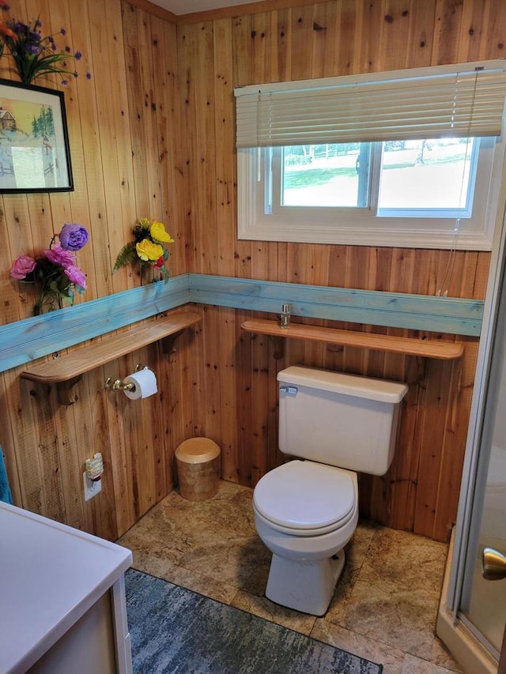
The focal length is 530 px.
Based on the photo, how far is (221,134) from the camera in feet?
7.97

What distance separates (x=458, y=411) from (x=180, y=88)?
1917 millimetres

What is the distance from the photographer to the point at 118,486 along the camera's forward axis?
2.40 m

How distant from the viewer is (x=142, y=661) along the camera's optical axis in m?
1.85

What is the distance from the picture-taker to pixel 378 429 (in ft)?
7.22

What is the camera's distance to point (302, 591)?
6.73ft

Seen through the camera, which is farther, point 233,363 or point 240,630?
point 233,363

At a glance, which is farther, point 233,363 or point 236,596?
point 233,363

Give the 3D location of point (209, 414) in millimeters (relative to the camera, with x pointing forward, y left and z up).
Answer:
(2863, 236, -417)

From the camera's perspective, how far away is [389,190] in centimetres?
221

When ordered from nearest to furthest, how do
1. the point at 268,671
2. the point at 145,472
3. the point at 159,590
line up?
the point at 268,671 < the point at 159,590 < the point at 145,472

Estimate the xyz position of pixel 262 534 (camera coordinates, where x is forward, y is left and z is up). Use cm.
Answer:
(198, -4, -74)

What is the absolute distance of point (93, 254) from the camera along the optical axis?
82.0 inches

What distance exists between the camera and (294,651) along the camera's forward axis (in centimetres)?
189

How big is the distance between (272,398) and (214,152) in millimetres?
1211

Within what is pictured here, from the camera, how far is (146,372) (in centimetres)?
231

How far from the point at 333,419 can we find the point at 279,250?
0.80 m

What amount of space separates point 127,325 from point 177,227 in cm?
58

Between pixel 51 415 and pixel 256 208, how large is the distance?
126 cm

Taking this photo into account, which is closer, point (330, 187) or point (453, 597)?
point (453, 597)

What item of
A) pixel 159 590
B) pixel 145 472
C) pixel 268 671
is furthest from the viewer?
pixel 145 472

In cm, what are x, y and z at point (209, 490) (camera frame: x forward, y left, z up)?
(275, 22, -79)

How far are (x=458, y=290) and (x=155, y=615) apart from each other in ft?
5.69
